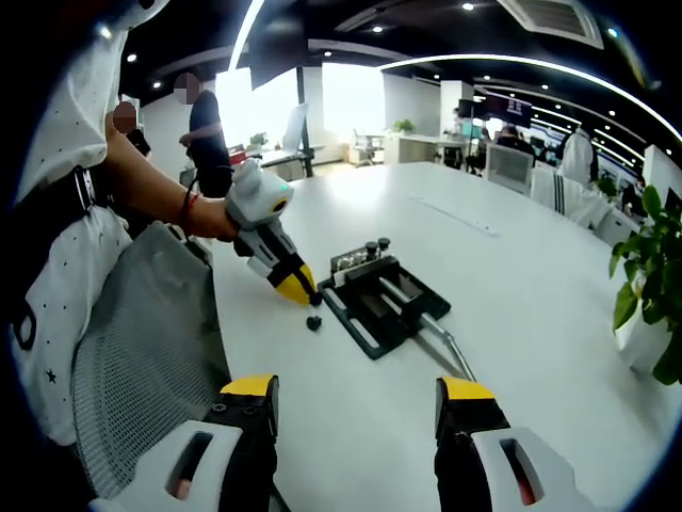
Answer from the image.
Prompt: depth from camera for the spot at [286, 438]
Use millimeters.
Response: 169 millimeters.

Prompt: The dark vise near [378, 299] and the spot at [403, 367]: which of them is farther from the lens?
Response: The dark vise near [378, 299].

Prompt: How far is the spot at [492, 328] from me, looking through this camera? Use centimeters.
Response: 26.5 centimeters.

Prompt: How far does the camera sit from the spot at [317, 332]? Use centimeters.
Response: 27.8 centimeters.

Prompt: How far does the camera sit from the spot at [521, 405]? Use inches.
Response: 6.6 inches.

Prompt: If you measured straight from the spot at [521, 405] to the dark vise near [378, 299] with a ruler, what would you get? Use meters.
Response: 0.230 meters.

